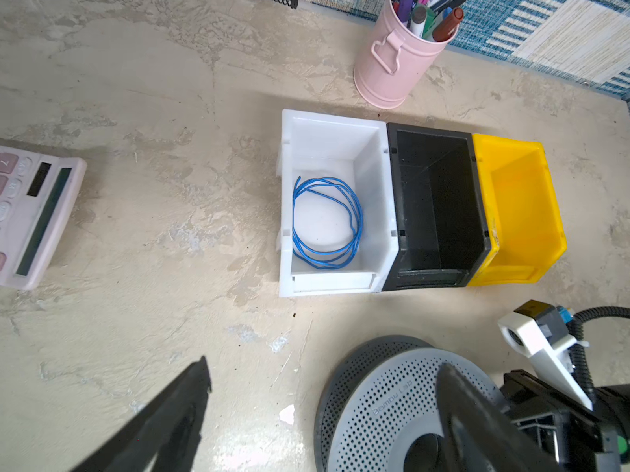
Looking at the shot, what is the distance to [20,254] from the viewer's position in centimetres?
24.6

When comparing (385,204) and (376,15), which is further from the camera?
(376,15)

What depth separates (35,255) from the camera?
0.24 m

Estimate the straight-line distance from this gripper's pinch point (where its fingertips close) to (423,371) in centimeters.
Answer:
22.2

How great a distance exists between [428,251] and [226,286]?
27.0 centimetres

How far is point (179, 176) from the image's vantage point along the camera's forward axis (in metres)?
0.32

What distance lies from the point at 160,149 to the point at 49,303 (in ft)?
0.60

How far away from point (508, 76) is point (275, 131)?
0.47 m

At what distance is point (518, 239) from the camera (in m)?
0.37

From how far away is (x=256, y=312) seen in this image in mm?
308

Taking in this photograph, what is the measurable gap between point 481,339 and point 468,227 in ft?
0.52

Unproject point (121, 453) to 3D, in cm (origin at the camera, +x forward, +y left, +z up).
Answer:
(5.9, 4.1, -4.3)

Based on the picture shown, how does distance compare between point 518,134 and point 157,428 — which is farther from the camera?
point 518,134

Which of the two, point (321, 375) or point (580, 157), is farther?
point (580, 157)

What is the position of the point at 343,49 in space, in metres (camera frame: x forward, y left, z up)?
(0.408, -0.046, 0.275)

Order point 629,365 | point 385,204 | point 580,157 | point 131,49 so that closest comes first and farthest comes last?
point 385,204, point 131,49, point 629,365, point 580,157

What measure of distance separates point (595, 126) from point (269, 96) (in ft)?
2.16

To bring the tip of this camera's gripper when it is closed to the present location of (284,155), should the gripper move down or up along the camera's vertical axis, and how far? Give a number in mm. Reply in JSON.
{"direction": "up", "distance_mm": 125}

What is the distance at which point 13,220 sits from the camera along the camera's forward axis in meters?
0.25

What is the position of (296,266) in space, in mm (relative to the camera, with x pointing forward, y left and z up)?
(324, 23, -34)

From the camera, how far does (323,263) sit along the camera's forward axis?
0.33m

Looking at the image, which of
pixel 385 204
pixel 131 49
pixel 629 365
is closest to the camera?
pixel 385 204

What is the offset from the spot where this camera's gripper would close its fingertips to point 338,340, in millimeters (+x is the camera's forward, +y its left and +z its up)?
(228, -26, -70)

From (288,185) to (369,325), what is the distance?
194 millimetres

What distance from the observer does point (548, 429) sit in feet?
0.78

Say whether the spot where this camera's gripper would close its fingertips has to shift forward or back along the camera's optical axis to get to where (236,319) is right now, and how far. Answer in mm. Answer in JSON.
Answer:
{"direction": "forward", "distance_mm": 207}

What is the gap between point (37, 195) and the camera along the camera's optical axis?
0.26m
